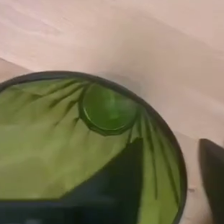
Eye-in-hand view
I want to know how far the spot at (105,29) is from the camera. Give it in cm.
Approximately 21.3 cm.
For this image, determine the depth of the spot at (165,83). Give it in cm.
21.8 cm.
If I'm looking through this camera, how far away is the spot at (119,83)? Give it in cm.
22.2 cm from the camera.
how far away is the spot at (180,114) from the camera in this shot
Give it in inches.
The depth is 8.8 in.
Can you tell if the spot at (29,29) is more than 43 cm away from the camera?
nope
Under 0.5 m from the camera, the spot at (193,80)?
yep
